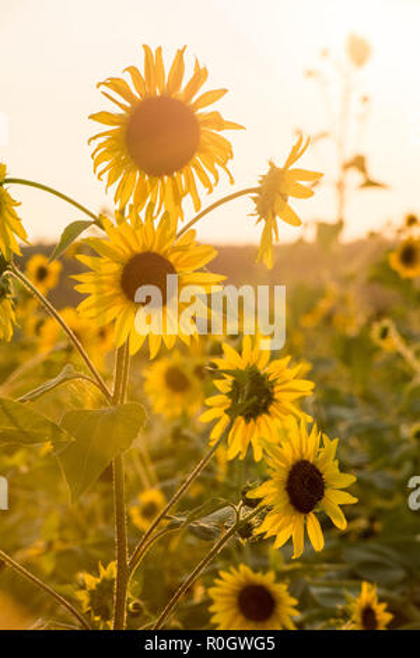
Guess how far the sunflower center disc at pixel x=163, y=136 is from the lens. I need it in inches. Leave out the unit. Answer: 31
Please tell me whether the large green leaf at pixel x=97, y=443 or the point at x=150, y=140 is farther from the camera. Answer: point at x=150, y=140
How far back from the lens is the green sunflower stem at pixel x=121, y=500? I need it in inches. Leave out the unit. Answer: 29
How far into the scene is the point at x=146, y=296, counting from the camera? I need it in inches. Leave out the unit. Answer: 29
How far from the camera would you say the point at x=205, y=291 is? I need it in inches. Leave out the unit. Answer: 28
